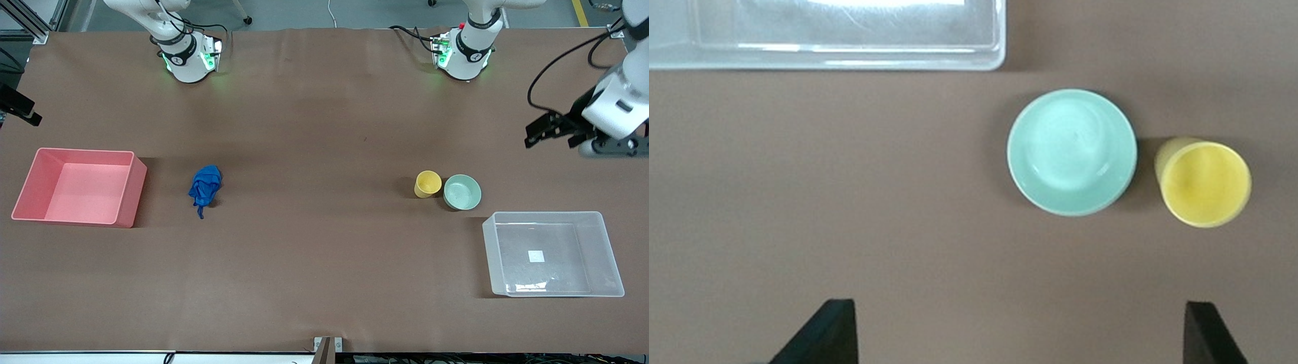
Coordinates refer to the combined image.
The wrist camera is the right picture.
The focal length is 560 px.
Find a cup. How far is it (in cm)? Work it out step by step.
Position in the image: (1206, 180)
Endpoints: (1159, 183), (1251, 183)
Size in pixels = 1251 − 1159 = 92 px
Real size ≈ 8.0 cm
Depth = focal length × real size ÷ size in pixels = 560 × 8.0 ÷ 92 = 48.7 cm
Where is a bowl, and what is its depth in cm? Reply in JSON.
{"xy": [1071, 153], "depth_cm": 55.2}
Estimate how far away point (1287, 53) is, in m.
0.55
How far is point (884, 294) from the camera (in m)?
0.57
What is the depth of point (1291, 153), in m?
0.56
